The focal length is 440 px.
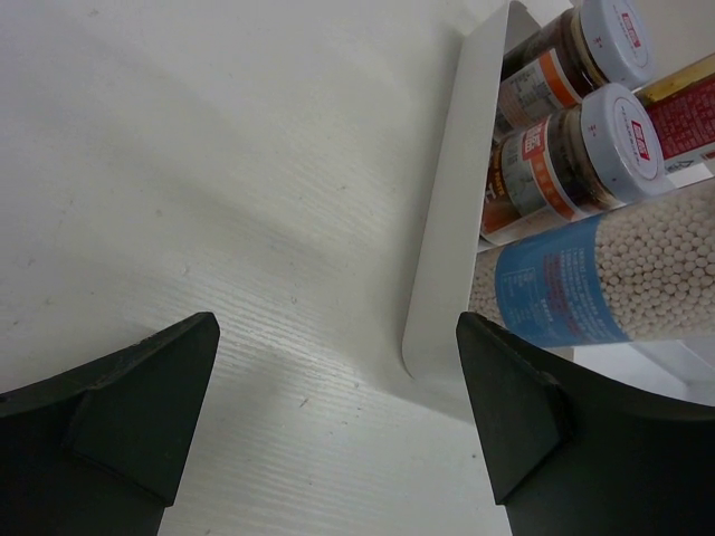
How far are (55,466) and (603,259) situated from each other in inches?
7.32

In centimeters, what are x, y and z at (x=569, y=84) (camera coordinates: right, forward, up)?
(13.0, 25.5, 11.2)

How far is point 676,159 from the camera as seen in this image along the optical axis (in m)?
0.296

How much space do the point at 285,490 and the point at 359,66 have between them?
0.228 meters

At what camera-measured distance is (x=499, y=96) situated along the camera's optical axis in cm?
28.5

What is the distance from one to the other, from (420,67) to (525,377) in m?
0.254

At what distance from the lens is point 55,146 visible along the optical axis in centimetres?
15.7

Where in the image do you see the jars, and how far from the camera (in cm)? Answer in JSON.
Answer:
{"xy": [574, 158], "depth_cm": 21.2}

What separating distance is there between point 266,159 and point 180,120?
41 millimetres

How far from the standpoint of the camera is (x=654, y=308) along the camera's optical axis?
0.538 feet

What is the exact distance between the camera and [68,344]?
5.75 inches

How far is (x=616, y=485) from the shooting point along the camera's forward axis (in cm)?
6.3

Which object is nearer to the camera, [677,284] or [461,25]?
[677,284]

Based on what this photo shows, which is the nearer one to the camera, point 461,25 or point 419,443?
point 419,443

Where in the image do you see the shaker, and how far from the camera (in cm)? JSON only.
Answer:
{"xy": [603, 278], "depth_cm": 17.4}

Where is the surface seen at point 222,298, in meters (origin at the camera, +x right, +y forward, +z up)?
(-0.052, 0.180, -0.010)

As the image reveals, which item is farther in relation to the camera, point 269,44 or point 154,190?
point 269,44

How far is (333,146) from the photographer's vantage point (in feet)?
0.760

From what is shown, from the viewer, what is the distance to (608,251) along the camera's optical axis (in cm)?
17.3
